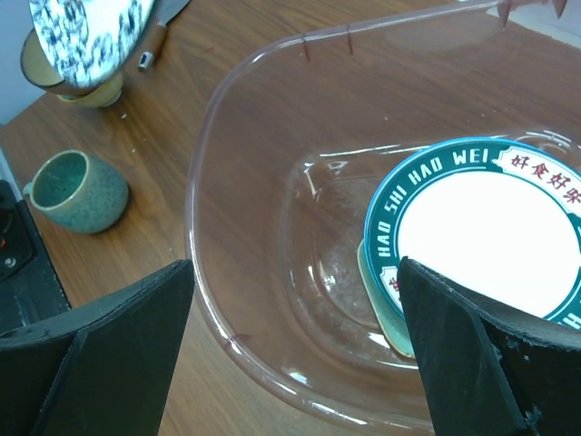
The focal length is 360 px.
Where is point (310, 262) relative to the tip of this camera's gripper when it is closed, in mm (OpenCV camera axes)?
(15, 27, 264)

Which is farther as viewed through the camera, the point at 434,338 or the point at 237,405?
the point at 237,405

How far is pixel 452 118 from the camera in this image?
439mm

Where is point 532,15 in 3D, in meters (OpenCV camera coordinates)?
(0.200, -0.177, 0.301)

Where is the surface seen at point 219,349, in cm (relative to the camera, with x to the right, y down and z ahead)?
(-8.9, 14.2, 40.3)

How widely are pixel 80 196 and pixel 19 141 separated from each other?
1.174ft

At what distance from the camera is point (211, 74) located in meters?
0.594

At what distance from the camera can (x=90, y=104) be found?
1.970 feet

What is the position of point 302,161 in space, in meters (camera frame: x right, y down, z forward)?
(0.006, -0.083, 0.473)

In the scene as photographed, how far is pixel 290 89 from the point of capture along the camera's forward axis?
1.235ft

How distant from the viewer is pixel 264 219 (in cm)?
45.4

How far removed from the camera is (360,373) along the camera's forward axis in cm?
35.3

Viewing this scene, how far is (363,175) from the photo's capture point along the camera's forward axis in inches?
17.33

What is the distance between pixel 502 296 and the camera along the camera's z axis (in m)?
0.284

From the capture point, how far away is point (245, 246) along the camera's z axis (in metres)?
0.446

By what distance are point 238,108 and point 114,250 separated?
11.53 inches

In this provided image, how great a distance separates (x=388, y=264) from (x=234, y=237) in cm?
21.1

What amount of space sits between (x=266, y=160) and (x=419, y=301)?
0.394 meters

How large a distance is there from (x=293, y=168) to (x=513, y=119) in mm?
270

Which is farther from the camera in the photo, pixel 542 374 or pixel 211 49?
pixel 211 49

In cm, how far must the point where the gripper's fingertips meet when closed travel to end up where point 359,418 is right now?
11.1

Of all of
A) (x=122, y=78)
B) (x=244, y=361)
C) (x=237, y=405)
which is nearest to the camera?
(x=244, y=361)

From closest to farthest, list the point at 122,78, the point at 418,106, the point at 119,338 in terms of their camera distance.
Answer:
the point at 119,338 → the point at 418,106 → the point at 122,78

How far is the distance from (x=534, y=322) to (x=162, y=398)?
4.38 inches

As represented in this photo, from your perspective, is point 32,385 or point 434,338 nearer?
point 32,385

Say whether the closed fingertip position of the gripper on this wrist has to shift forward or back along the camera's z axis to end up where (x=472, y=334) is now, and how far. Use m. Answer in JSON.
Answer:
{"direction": "back", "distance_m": 0.063}

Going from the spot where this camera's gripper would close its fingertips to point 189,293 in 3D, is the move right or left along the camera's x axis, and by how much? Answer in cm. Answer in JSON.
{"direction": "left", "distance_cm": 4.3}
